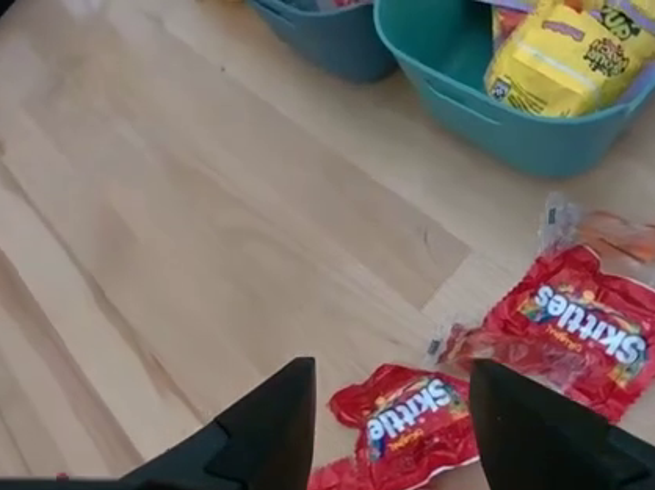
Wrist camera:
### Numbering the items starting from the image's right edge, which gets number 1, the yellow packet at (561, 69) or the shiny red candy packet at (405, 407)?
the yellow packet

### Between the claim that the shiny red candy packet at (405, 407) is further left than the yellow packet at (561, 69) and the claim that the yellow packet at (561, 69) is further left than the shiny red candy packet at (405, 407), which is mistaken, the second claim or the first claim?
the second claim

